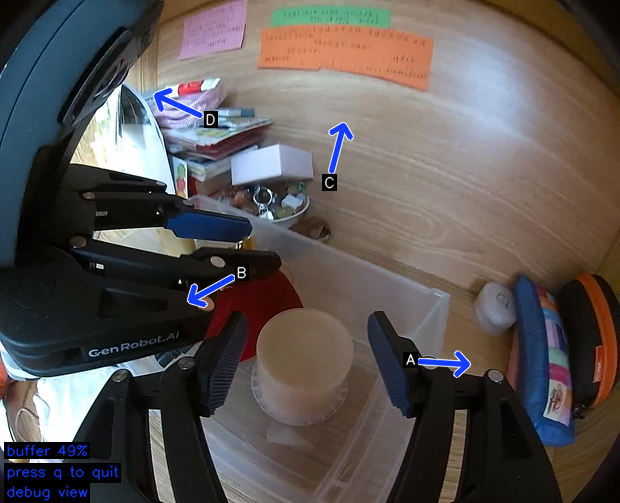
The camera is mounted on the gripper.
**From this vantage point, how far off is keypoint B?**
3.1 inches

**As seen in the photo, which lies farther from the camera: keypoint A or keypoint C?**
Keypoint C

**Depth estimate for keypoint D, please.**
9.4 inches

